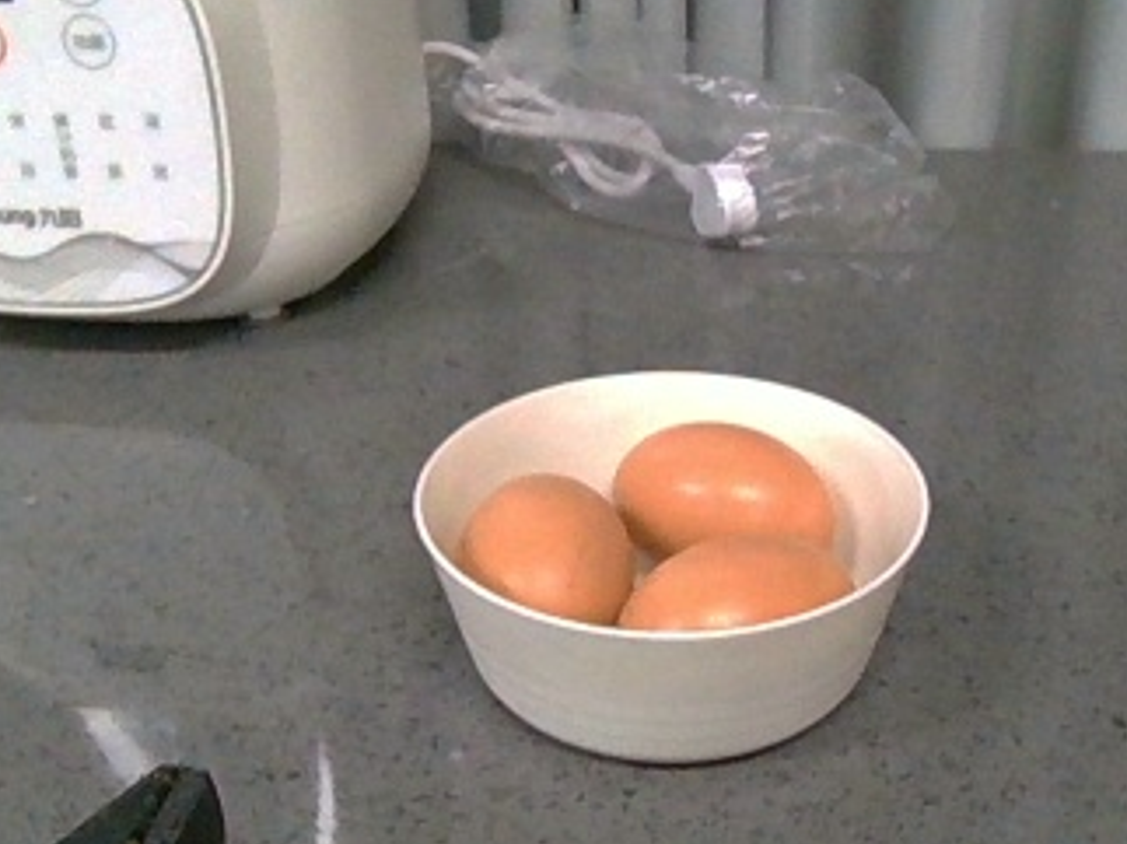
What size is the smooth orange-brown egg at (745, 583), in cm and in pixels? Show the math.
Actual span ≈ 4.5 cm
Edge pixels: (642, 583), (852, 583)
Span in the image = 852 − 642 = 210 px
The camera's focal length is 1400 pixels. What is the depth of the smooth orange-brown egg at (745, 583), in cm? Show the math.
Distance from the camera = focal length × actual span / span in the image = 1400 × 4.5 / 210 = 30.0 cm
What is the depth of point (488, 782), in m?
0.302
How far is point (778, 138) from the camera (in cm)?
58.7
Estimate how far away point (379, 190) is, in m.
0.520
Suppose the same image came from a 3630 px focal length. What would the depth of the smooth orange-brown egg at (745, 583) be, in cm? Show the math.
Distance from the camera = focal length × actual span / span in the image = 3630 × 4.5 / 210 = 77.8 cm
